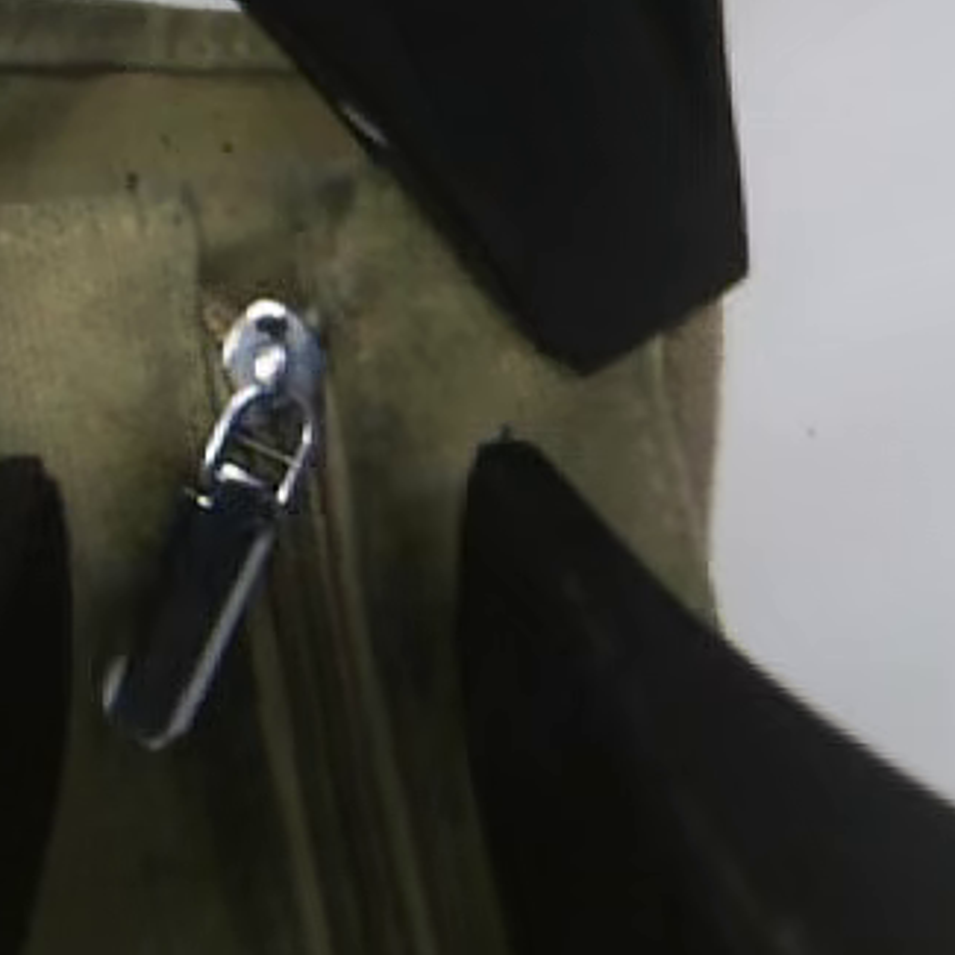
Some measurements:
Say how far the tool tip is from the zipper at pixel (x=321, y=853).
2.5 centimetres
